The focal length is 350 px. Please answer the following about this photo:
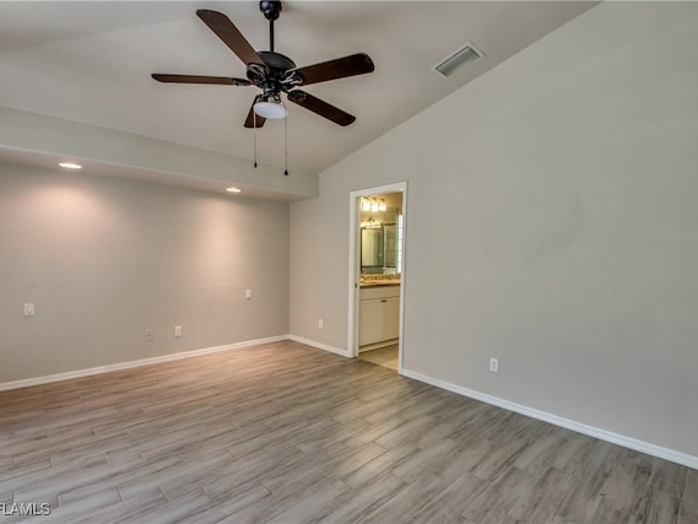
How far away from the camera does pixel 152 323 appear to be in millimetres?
4273

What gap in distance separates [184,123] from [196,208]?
1.38 metres

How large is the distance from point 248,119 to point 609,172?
2653 mm

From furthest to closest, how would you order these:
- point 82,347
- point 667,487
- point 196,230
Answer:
1. point 196,230
2. point 82,347
3. point 667,487

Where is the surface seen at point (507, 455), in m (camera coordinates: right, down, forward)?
(1.08, 1.32, 2.39)

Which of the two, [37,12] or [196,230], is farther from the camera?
[196,230]

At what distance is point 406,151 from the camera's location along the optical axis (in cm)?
386

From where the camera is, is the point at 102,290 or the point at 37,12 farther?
the point at 102,290

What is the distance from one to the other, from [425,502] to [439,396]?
4.99 feet

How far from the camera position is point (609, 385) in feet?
8.45

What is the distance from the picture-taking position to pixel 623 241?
2493 mm

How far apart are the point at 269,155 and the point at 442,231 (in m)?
2.21

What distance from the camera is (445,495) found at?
1.98m

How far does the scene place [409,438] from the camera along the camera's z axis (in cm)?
260

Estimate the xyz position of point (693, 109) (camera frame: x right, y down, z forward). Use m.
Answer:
(2.22, -0.98, 2.22)

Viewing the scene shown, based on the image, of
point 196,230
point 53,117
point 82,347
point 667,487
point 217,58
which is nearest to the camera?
point 667,487

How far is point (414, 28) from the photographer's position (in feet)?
8.20

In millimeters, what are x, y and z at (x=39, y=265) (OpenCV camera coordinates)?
(-3037, 35, 3579)

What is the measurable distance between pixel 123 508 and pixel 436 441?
6.35 ft

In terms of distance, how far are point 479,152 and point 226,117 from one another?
2376 millimetres

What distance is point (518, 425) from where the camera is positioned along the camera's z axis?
9.26 feet

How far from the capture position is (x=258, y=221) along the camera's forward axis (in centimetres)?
514

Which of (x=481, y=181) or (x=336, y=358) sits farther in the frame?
(x=336, y=358)
